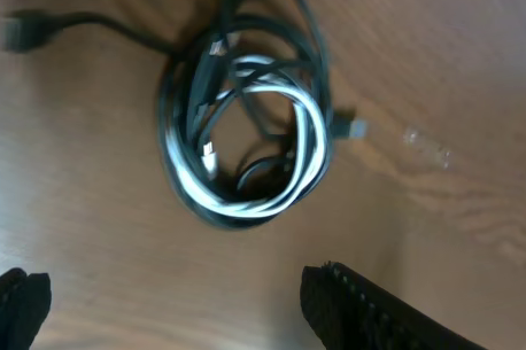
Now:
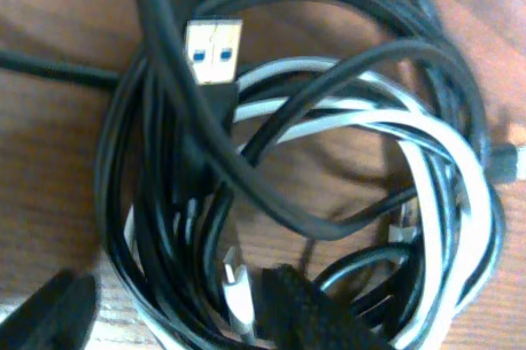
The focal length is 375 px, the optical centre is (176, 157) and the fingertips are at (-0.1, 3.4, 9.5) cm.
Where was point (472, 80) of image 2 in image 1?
[328, 86]
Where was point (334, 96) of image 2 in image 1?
[268, 78]
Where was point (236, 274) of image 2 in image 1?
[209, 153]
